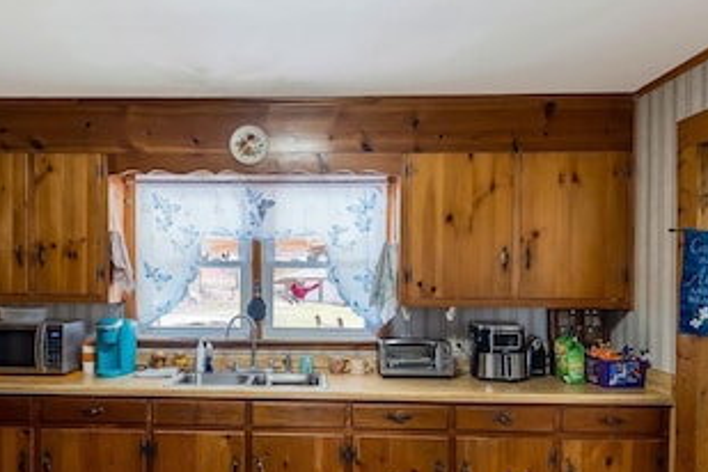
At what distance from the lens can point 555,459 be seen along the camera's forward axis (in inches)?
128

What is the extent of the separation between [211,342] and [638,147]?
2.58 meters

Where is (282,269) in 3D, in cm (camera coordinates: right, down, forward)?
(-45, 21, 393)

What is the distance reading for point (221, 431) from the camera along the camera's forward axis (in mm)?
3150

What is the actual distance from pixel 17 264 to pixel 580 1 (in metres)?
3.00

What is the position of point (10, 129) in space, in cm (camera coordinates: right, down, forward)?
(-193, -60, 352)

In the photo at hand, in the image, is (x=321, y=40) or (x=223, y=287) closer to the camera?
(x=321, y=40)

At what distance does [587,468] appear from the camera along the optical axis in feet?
10.7

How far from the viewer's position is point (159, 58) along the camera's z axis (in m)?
2.97

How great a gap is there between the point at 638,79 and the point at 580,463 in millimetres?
1924

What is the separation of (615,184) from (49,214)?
10.1 feet

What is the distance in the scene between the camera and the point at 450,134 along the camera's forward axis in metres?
3.71

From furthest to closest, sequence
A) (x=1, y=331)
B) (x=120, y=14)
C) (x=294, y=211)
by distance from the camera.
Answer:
1. (x=294, y=211)
2. (x=1, y=331)
3. (x=120, y=14)

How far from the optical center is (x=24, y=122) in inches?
139

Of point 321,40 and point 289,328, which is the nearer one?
point 321,40

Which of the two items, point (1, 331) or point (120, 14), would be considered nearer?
point (120, 14)

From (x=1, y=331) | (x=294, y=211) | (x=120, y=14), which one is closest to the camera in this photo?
(x=120, y=14)

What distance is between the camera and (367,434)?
10.5 feet

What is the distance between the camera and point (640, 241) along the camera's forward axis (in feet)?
12.1

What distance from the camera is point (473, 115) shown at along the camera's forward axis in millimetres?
3718

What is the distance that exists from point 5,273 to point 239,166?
1.45m

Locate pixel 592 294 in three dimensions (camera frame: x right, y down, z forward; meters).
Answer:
(1.25, 0.33, 3.69)

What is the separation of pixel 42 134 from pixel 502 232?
2595 millimetres
